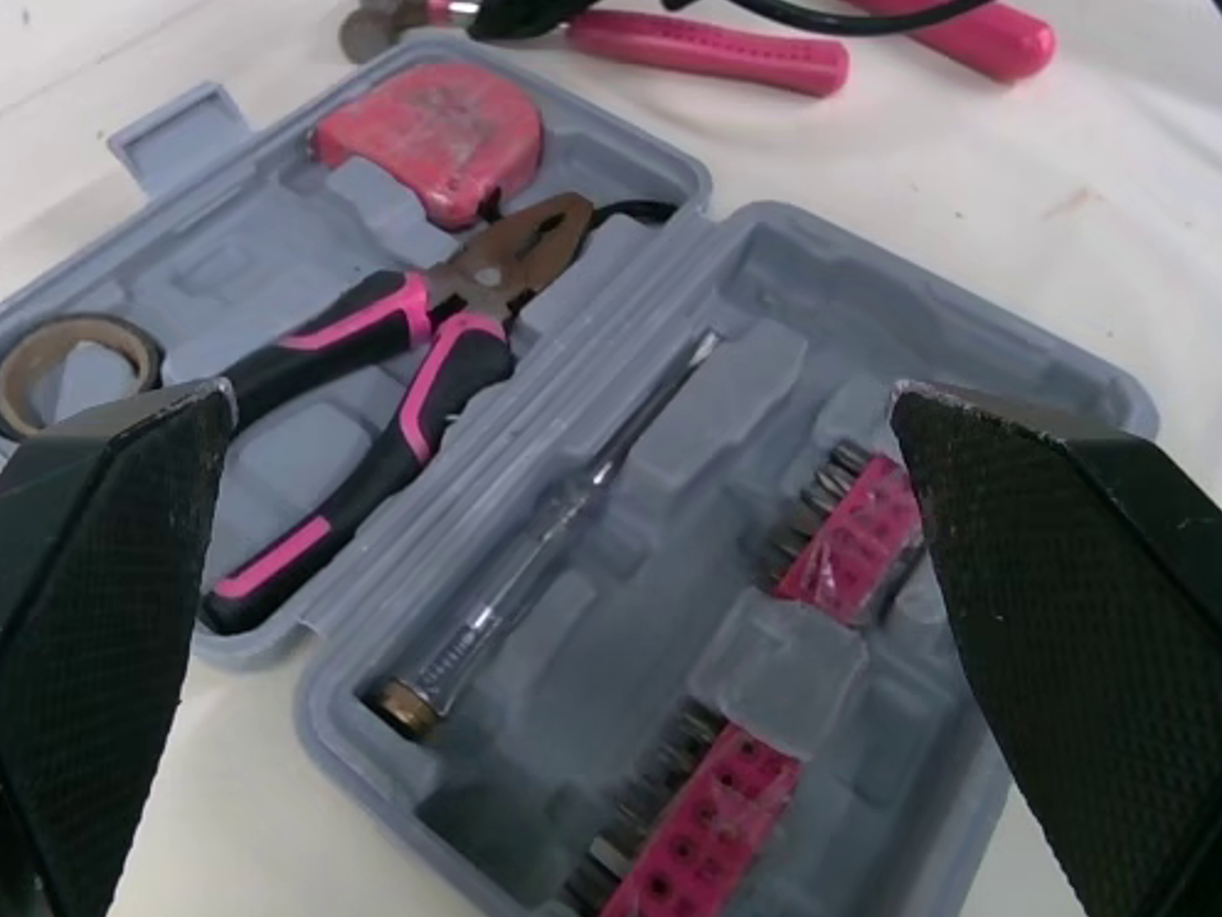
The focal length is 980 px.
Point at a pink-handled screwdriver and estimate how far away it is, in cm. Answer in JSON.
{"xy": [1001, 40], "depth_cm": 35.6}
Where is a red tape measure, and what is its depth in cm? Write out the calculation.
Position in the image: (429, 141)
Edges: (367, 94), (529, 183)
Apparent size = √((529 - 367)² + (183 - 94)²) = 185 px
Real size ≈ 5.9 cm
Depth = focal length · real size / apparent size = 980 · 5.9 / 185 = 31.3 cm
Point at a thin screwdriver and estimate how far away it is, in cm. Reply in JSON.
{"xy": [550, 538], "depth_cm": 22.2}
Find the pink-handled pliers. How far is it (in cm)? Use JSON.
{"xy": [459, 375], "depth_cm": 24.4}
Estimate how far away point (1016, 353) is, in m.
0.26
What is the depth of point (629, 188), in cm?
30.2
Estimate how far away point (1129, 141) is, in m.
0.34
